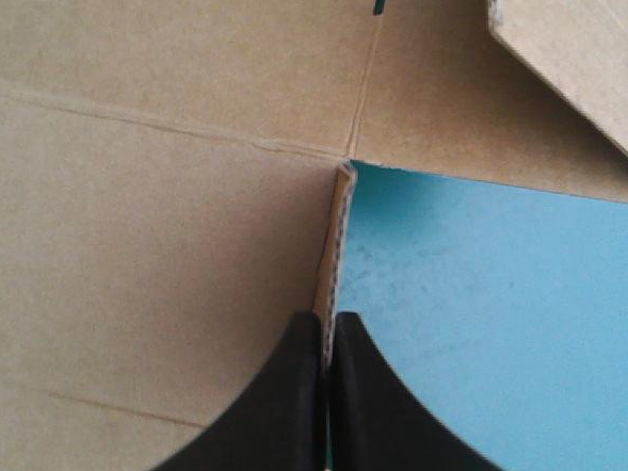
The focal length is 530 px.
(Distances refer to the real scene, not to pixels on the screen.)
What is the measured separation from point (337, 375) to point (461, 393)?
19.3 cm

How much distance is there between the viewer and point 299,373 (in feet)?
0.30

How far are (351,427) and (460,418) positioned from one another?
0.698ft

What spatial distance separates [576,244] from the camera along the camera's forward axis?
0.29 m

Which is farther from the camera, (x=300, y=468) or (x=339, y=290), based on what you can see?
(x=339, y=290)

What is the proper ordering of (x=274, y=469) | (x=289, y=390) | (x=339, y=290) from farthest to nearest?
(x=339, y=290)
(x=289, y=390)
(x=274, y=469)

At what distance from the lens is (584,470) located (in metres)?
0.28

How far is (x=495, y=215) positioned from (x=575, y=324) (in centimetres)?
7.2

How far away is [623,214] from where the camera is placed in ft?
0.96

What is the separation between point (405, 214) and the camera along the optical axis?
0.890ft

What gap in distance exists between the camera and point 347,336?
0.11 meters

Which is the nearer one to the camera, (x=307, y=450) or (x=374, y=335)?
(x=307, y=450)

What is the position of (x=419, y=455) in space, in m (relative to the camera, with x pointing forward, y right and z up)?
(0.069, 0.013, -0.028)

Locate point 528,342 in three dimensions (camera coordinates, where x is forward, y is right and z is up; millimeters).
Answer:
(278, 112, -56)

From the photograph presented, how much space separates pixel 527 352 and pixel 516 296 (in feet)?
0.09

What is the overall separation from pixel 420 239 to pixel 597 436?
5.46 inches

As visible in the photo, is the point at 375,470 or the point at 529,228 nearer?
the point at 375,470

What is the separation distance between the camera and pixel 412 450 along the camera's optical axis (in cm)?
7.0

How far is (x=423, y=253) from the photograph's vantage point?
0.890 ft

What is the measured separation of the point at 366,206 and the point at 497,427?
0.426ft

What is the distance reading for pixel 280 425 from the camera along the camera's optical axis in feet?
0.25

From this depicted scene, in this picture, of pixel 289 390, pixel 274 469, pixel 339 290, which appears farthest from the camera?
pixel 339 290

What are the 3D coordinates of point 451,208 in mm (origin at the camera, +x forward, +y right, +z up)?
(275, 72, 14)
